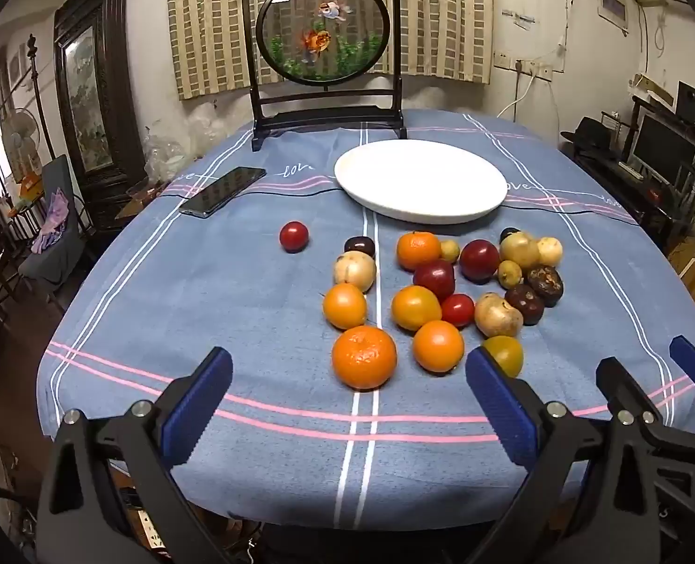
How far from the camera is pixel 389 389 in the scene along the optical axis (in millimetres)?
197

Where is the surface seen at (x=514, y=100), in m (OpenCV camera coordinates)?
(0.811, -0.860, 1.005)

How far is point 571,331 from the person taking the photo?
0.214 meters

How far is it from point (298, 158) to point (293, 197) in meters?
0.147

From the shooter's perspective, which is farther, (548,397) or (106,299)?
(106,299)

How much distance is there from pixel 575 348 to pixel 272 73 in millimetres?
1296

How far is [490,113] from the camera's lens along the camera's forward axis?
1080mm

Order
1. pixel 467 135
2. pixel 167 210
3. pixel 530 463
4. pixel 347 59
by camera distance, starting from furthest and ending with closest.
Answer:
pixel 467 135 → pixel 347 59 → pixel 167 210 → pixel 530 463

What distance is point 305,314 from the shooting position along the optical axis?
25.3 centimetres

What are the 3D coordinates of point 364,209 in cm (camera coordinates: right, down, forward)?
(2.2, -9.5, 36.8)

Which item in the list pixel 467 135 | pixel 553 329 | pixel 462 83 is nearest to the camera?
pixel 553 329

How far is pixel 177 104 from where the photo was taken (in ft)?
3.606

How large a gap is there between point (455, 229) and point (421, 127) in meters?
0.438

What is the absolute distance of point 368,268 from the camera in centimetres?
25.9

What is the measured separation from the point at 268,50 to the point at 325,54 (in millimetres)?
133

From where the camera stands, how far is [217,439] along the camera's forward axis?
0.161 m

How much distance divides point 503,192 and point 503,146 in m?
0.289

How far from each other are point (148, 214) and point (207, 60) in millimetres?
1053

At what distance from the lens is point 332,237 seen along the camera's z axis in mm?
332

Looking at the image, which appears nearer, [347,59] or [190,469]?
[190,469]

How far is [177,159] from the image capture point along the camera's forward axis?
1.193 metres

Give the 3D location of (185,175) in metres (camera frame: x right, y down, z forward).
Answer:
(-0.318, -0.205, 0.472)
